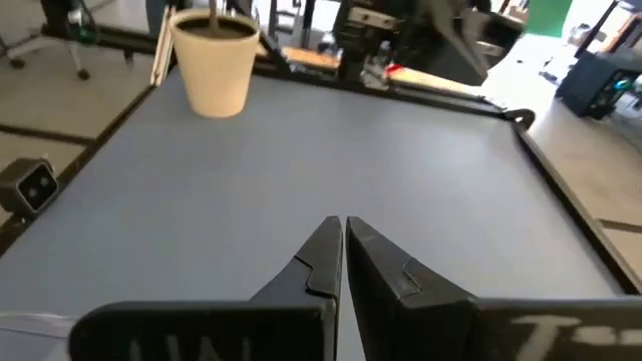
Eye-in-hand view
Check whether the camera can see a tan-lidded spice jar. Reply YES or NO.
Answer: NO.
